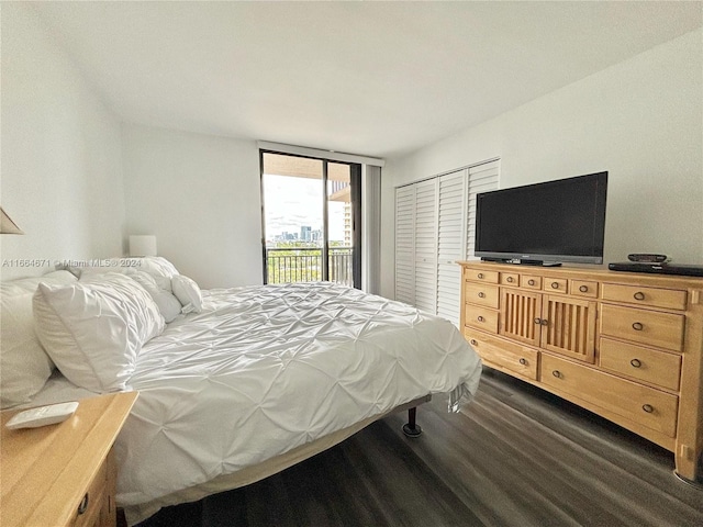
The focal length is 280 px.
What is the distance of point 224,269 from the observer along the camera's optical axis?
3.63 metres

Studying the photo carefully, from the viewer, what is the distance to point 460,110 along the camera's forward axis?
2.78m

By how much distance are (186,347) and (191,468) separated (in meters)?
0.55

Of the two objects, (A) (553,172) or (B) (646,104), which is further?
(A) (553,172)

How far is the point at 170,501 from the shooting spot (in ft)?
3.36

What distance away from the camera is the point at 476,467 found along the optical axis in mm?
1521

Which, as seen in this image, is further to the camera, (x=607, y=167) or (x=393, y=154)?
(x=393, y=154)

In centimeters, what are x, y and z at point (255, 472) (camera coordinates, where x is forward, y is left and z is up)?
(116, 39, -86)

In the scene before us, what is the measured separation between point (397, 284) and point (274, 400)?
12.3 feet

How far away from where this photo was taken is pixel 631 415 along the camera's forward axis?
1662mm

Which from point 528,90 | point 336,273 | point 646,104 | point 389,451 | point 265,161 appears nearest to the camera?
point 389,451

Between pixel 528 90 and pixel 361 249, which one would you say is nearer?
pixel 528 90

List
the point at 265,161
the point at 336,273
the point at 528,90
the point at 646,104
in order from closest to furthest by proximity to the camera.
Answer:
the point at 646,104 < the point at 528,90 < the point at 265,161 < the point at 336,273

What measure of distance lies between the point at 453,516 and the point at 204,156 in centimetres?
395

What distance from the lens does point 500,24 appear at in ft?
5.52

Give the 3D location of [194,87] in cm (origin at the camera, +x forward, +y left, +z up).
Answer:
(235, 129, 146)

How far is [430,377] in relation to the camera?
1.53m

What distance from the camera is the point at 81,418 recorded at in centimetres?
81

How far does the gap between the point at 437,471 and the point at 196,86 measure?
3.19 meters

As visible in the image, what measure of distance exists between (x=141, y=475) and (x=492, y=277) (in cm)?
254

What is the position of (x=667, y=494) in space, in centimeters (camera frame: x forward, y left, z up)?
(136, -152, -111)

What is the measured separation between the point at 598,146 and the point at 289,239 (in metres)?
3.57

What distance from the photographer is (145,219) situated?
3.21 m
